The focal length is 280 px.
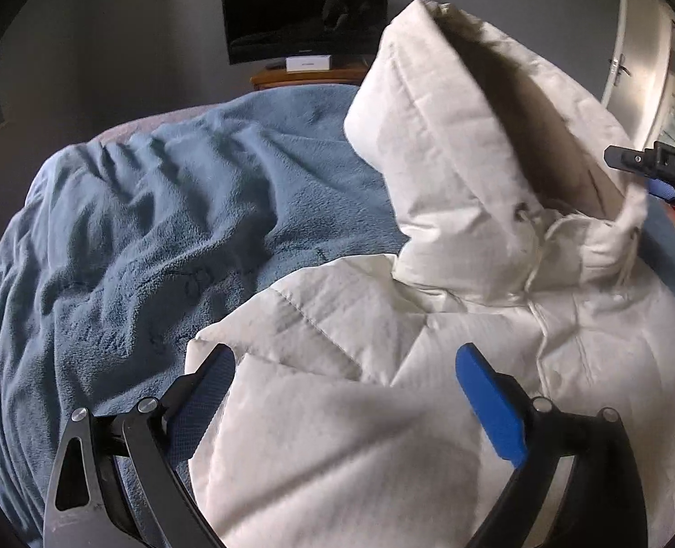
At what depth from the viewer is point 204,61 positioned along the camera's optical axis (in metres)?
0.971

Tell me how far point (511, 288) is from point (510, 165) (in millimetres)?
90

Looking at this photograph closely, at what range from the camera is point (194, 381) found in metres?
0.080

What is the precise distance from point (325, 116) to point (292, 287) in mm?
285

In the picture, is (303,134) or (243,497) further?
(303,134)

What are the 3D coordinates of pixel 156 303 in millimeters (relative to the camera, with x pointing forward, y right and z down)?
(190, -146, 24)

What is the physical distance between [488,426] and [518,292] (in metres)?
0.142

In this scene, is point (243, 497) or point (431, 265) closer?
point (243, 497)

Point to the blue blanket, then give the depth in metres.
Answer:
(142, 228), 0.238 metres

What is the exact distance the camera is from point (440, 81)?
0.140m

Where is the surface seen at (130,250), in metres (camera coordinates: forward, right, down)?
(0.226, -0.212, -0.024)

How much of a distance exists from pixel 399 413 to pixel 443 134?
0.547ft

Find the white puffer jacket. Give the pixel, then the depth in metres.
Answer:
(347, 428), 0.123 metres

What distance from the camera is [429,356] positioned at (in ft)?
0.541

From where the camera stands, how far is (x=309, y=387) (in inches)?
5.44

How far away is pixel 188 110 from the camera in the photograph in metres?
0.537

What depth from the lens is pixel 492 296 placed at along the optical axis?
7.27 inches

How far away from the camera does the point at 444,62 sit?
0.443ft

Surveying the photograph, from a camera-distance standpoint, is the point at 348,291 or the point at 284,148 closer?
the point at 348,291
